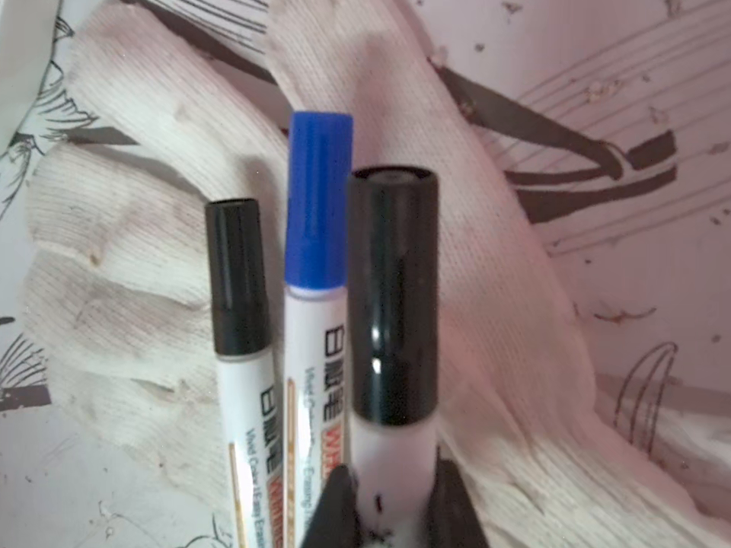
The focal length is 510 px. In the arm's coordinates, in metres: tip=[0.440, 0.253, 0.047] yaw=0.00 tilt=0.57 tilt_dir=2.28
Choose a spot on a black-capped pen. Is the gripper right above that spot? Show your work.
Black-capped pen: at (394, 302)
Going straight down, the gripper lands at: (393, 497)
Offset right in the image ~ 0.008 m
Offset up in the image ~ 0.039 m
Image right, in the arm's axes = (cos(yaw), sin(yaw)) = (cos(0.00), sin(0.00)) = (1.000, 0.000)
Image up, in the arm's axes = (-sin(yaw), cos(yaw)) = (0.000, 1.000)
Move = offset right * image right + offset up * image up = 0.008 * (1.000, 0.000) + 0.039 * (0.000, 1.000) = (0.008, 0.039) m
Target = tip + move = (0.440, 0.253) + (0.008, 0.039) = (0.448, 0.292) m
Distance to move = sqrt(0.008**2 + 0.039**2) = 0.040 m
Lined up (within 0.02 m)? 0.040 >= 0.02, so no
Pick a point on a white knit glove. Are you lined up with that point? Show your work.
White knit glove: at (503, 310)
Going straight down, the gripper lands at: (393, 497)
Offset right in the image ~ 0.015 m
Offset up in the image ~ 0.029 m
Image right, in the arm's axes = (cos(yaw), sin(yaw)) = (cos(0.00), sin(0.00)) = (1.000, 0.000)
Image up, in the arm's axes = (-sin(yaw), cos(yaw)) = (0.000, 1.000)
Move = offset right * image right + offset up * image up = 0.015 * (1.000, 0.000) + 0.029 * (0.000, 1.000) = (0.015, 0.029) m
Target = tip + move = (0.440, 0.253) + (0.015, 0.029) = (0.455, 0.282) m
Distance to move = sqrt(0.015**2 + 0.029**2) = 0.033 m
Lined up (within 0.02 m)? 0.033 >= 0.02, so no
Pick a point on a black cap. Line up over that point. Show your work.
Black cap: at (235, 278)
Going straight down, the gripper lands at: (393, 497)
Offset right in the image ~ -0.046 m
Offset up in the image ~ 0.033 m
Image right, in the arm's axes = (cos(yaw), sin(yaw)) = (cos(0.00), sin(0.00)) = (1.000, 0.000)
Image up, in the arm's axes = (-sin(yaw), cos(yaw)) = (0.000, 1.000)
Move = offset right * image right + offset up * image up = -0.046 * (1.000, 0.000) + 0.033 * (0.000, 1.000) = (-0.046, 0.033) m
Target = tip + move = (0.440, 0.253) + (-0.046, 0.033) = (0.394, 0.286) m
Distance to move = sqrt((-0.046)**2 + 0.033**2) = 0.057 m
Lined up before moving (within 0.02 m)? 0.057 >= 0.02, so no
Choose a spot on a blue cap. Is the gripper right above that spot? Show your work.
Blue cap: at (319, 198)
Going straight down, the gripper lands at: (393, 497)
Offset right in the image ~ -0.019 m
Offset up in the image ~ 0.051 m
Image right, in the arm's axes = (cos(yaw), sin(yaw)) = (cos(0.00), sin(0.00)) = (1.000, 0.000)
Image up, in the arm's axes = (-sin(yaw), cos(yaw)) = (0.000, 1.000)
Move = offset right * image right + offset up * image up = -0.019 * (1.000, 0.000) + 0.051 * (0.000, 1.000) = (-0.019, 0.051) m
Target = tip + move = (0.440, 0.253) + (-0.019, 0.051) = (0.421, 0.304) m
Distance to move = sqrt((-0.019)**2 + 0.051**2) = 0.054 m
Lined up (within 0.02 m)? 0.054 >= 0.02, so no
